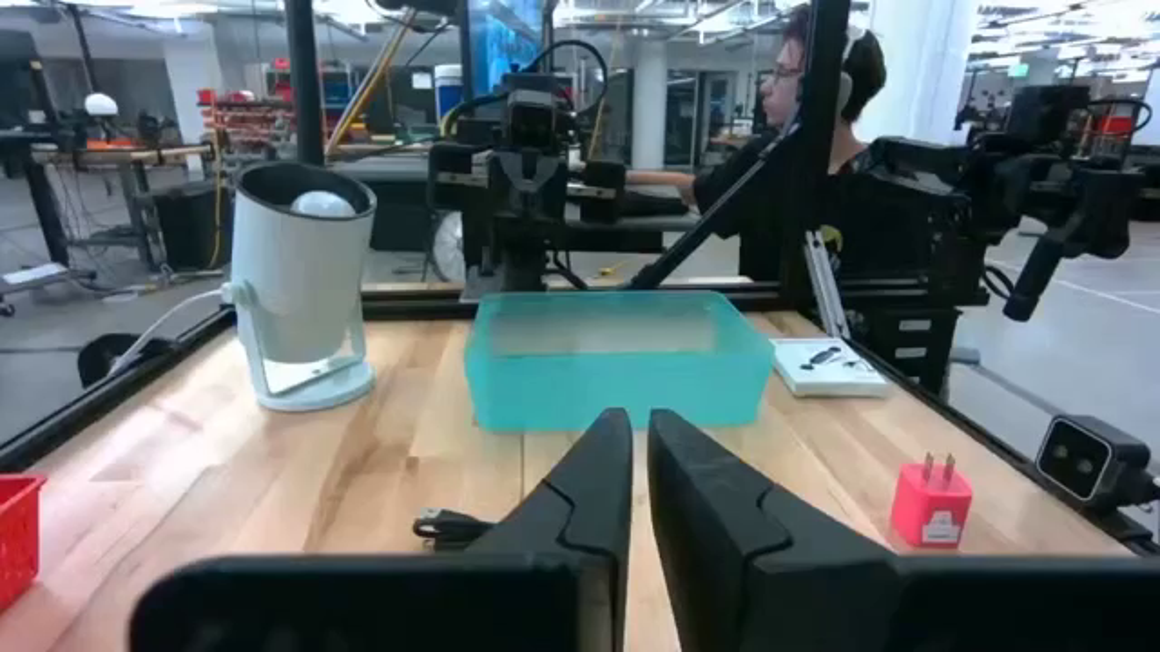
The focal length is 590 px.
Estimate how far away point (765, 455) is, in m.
0.580
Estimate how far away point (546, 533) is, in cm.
6.2
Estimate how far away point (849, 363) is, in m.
0.737
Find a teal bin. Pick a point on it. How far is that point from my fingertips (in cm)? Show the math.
Where the fingertips would meet: at (640, 436), depth ≈ 11.0 cm
Teal bin: at (609, 370), depth ≈ 59.5 cm
Forward = object depth − fingertip depth = 59.5 − 11.0 = 48.5 cm
Right of the fingertips ≈ 1.4 cm
Down from the fingertips ≈ 1.8 cm
Total distance = √(forward² + right² + down²) = √(48.5² + 1.4² + 1.8²) = 48.6 cm
